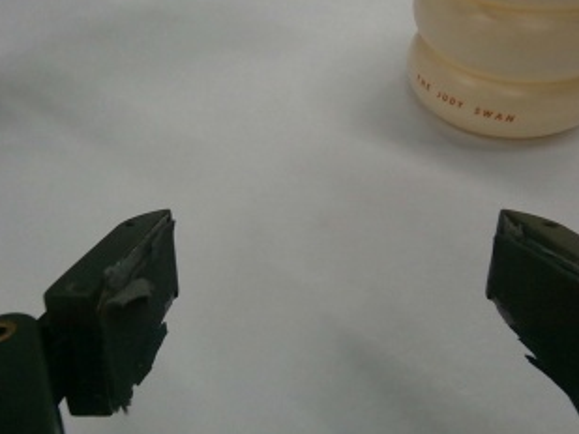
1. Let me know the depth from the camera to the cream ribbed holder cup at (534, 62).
16.5 cm.
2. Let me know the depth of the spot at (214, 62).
28.8 cm.
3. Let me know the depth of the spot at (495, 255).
9.1 cm.
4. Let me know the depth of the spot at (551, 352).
7.6 cm.
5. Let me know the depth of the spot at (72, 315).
6.5 cm.
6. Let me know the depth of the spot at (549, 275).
7.5 cm.
